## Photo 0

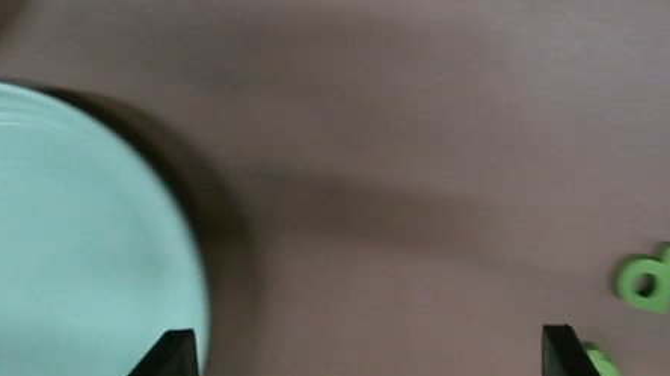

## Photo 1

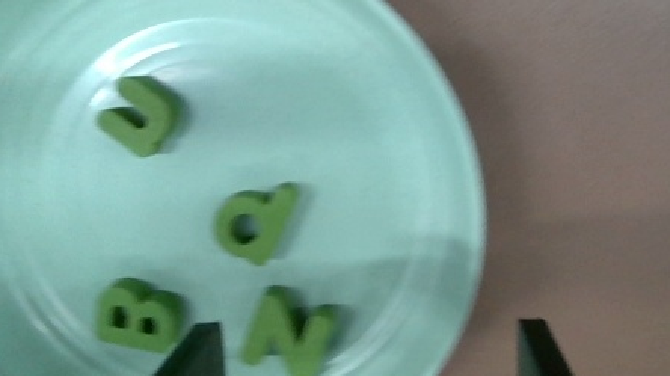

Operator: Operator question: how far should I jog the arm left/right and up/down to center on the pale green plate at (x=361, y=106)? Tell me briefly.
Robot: Roughly 5 mm left and 60 mm up.
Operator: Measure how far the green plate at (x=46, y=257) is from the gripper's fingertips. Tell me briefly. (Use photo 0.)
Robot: approx 194 mm
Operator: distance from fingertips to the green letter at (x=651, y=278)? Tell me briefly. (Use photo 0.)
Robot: 161 mm, roughly.
